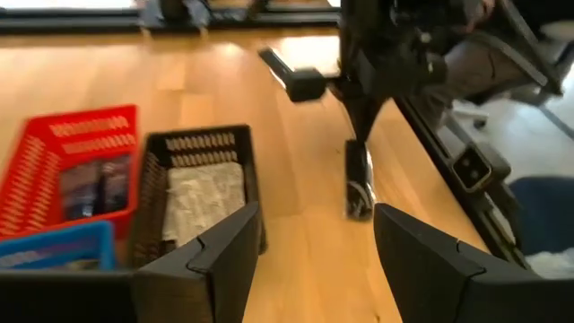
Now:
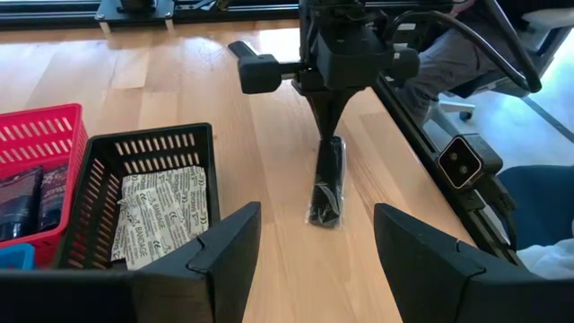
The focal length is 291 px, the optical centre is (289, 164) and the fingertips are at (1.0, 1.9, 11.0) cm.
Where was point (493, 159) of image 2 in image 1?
[502, 165]
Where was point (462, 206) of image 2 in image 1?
[472, 207]
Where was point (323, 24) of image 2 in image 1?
[363, 42]
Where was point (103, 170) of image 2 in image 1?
[157, 163]
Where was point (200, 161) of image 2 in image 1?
[238, 159]
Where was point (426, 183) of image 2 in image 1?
[440, 186]
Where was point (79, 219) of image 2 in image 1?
[142, 203]
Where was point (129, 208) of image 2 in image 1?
[177, 196]
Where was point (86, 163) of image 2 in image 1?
[143, 157]
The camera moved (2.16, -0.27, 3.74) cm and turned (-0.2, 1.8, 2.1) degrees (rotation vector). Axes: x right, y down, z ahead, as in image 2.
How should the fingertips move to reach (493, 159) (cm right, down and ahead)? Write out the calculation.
Match in image 1: (502, 165)
Lens distortion: small
With the camera's turn undone = (502, 165) rotated by (0.2, -1.8, -2.1) degrees = (488, 157)
Parallax in x = 488 − 493 = -5 px, too small to triangulate
Depth ≈ 28.0 cm
Right of the camera ≈ 19.9 cm
Down from the camera ≈ -0.5 cm
From the fingertips = (right, down, depth) − fingertips = (19.9, -0.5, 28.0) − (1.0, 1.9, 11.0) = (18.9, -2.4, 17.0) cm
Between the fingers? no
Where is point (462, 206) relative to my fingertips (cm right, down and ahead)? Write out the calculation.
Match in image 1: (472, 207)
Lens distortion: small
With the camera's turn undone = (472, 207) rotated by (0.2, -1.8, -2.1) degrees = (461, 199)
Parallax in y = 199 − 206 = -7 px, too small to triangulate
Depth ≈ 30.0 cm
Right of the camera ≈ 18.0 cm
Down from the camera ≈ 4.4 cm
From the fingertips = (right, down, depth) − fingertips = (18.0, 4.4, 30.0) − (1.0, 1.9, 11.0) = (17.0, 2.5, 19.0) cm
Between the fingers? no
